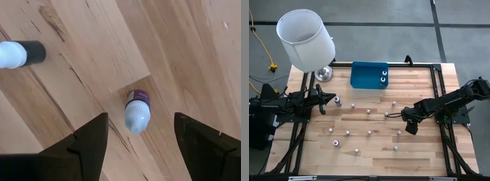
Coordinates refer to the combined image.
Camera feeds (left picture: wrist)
**Question:** how far left right up down to get on the purple-bodied food coloring bottle at (x=136, y=110)
(Unit: mm)
**Answer:** left: 4mm; up: 6mm

